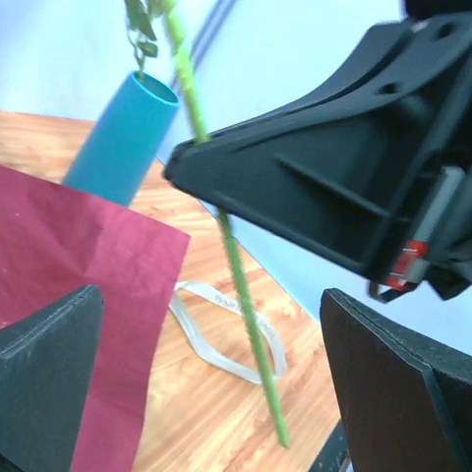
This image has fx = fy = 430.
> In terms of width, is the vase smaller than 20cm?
Yes
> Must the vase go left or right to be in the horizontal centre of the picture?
right
